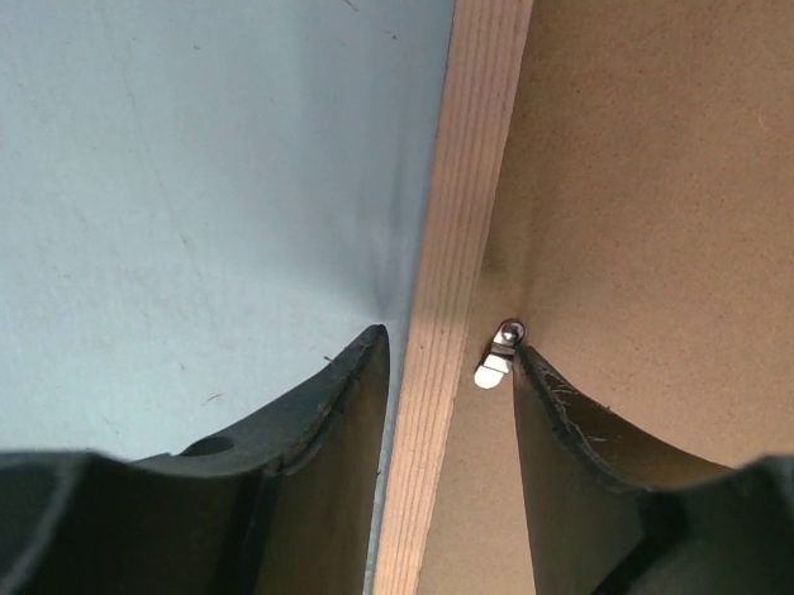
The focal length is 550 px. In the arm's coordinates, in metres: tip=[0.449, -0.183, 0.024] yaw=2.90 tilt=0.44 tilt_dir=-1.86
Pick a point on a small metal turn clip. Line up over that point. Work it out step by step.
Small metal turn clip: at (498, 362)
Going straight down, the gripper lands at: (447, 357)
Offset right in the picture ~ 0.015 m
Offset up in the picture ~ -0.005 m
Picture right, in the arm's axes = (cos(yaw), sin(yaw)) = (cos(2.90), sin(2.90)) = (-0.971, 0.239)
Picture up, in the arm's axes = (-sin(yaw), cos(yaw)) = (-0.239, -0.971)
Move = offset right * picture right + offset up * picture up = 0.015 * (-0.971, 0.239) + (-0.005) * (-0.239, -0.971) = (-0.013, 0.008) m
Goal = tip + move = (0.449, -0.183) + (-0.013, 0.008) = (0.436, -0.175) m
Length of the move = sqrt((-0.013)**2 + 0.008**2) = 0.015 m
Lined up to begin with (within 0.02 m)? 0.015 < 0.02, so yes
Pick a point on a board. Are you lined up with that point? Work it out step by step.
Board: at (738, 203)
Going straight down, the gripper lands at: (447, 357)
Offset right in the picture ~ 0.074 m
Offset up in the picture ~ 0.043 m
Picture right, in the arm's axes = (cos(yaw), sin(yaw)) = (cos(2.90), sin(2.90)) = (-0.971, 0.239)
Picture up, in the arm's axes = (-sin(yaw), cos(yaw)) = (-0.239, -0.971)
Move = offset right * picture right + offset up * picture up = 0.074 * (-0.971, 0.239) + 0.043 * (-0.239, -0.971) = (-0.082, -0.024) m
Goal = tip + move = (0.449, -0.183) + (-0.082, -0.024) = (0.367, -0.207) m
Length of the move = sqrt((-0.082)**2 + (-0.024)**2) = 0.085 m
Lined up (within 0.02 m)? 0.085 >= 0.02, so no
